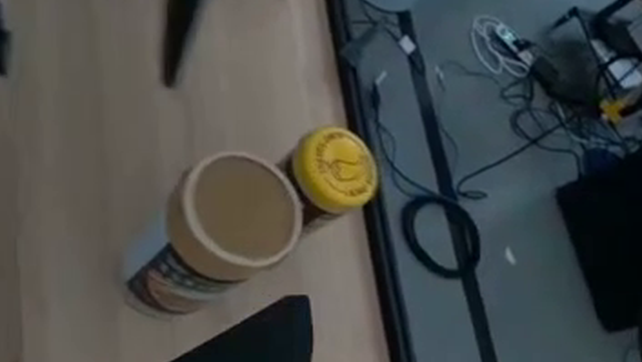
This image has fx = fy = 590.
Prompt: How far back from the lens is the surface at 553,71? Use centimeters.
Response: 246.5 cm

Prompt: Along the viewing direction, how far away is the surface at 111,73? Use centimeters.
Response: 40.9 cm

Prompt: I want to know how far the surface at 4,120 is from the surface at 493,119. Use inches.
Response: 75.1 in

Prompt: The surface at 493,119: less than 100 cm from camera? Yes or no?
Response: no

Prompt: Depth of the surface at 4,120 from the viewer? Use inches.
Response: 20.3 in

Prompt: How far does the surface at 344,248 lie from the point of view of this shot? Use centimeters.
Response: 63.7 cm

